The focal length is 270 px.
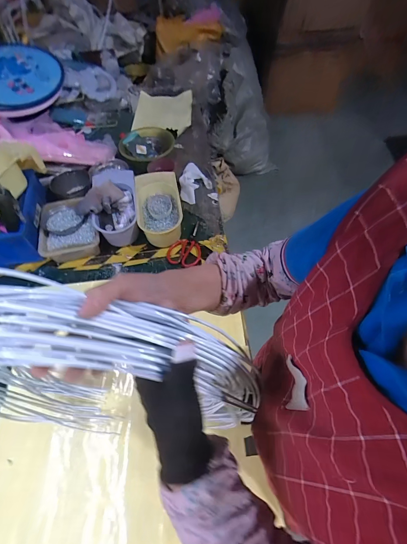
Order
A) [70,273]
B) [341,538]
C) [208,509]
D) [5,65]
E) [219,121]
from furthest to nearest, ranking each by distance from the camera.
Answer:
1. [219,121]
2. [5,65]
3. [70,273]
4. [208,509]
5. [341,538]

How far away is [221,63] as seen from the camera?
1804mm

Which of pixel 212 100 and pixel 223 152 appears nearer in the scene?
pixel 212 100

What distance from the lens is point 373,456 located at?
18.0 centimetres

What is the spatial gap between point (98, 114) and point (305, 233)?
1381 mm

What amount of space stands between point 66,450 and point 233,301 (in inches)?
20.90

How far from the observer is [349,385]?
0.209 meters

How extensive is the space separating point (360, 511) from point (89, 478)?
574mm

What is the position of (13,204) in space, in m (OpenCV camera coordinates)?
(-0.502, -0.177, 0.738)

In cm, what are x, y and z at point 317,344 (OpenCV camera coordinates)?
(11.2, 7.1, 25.2)

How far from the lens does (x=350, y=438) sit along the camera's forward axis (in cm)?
20.1

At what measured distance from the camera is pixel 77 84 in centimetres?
129.8

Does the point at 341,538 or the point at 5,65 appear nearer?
the point at 341,538

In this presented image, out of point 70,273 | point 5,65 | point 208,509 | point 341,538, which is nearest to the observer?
point 341,538

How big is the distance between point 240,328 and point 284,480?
0.425 metres

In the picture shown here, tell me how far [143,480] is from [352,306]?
1.876 feet

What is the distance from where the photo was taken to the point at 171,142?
1185 millimetres

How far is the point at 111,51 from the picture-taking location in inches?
58.03

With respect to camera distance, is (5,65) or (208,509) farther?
(5,65)

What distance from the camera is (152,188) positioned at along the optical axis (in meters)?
0.965

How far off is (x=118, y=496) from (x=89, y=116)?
1495 millimetres

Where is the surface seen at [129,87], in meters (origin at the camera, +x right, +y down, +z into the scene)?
(-0.372, -0.935, 1.432)

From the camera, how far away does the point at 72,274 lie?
33.57 inches
